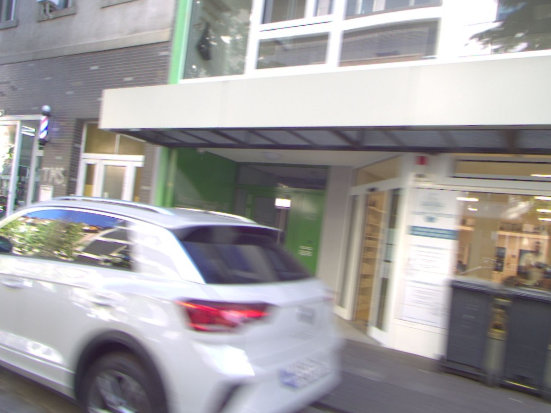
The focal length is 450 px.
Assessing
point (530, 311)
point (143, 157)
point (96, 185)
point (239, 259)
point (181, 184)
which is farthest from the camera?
point (96, 185)

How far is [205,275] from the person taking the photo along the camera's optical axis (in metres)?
2.69

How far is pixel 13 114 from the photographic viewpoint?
11.2 m

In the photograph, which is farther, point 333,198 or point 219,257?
point 333,198

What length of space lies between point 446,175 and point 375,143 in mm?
1016

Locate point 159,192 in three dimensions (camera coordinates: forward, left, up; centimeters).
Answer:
(834, 212, 23)

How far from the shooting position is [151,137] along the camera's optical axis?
7938 millimetres

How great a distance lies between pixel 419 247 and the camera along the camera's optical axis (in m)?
5.94

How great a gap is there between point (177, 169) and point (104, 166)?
239cm

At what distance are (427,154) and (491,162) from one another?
0.77 m

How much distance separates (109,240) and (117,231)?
9 centimetres

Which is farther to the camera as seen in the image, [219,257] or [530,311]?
[530,311]

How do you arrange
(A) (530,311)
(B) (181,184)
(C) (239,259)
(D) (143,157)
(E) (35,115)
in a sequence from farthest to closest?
(E) (35,115), (D) (143,157), (B) (181,184), (A) (530,311), (C) (239,259)

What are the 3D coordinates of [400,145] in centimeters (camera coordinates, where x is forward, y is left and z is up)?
(578, -158, 74)

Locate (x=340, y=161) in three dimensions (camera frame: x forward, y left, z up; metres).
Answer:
(7.96, -1.14, 0.75)

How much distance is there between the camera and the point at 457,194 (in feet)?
19.0

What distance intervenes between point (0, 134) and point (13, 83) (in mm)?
1264

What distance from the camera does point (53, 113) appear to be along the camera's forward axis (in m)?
10.4

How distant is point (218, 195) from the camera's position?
369 inches

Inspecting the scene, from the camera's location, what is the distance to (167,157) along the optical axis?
8.34 meters

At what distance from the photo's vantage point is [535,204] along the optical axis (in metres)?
5.26

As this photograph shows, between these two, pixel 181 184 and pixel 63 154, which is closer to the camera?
pixel 181 184

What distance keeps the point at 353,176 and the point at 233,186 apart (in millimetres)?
2695
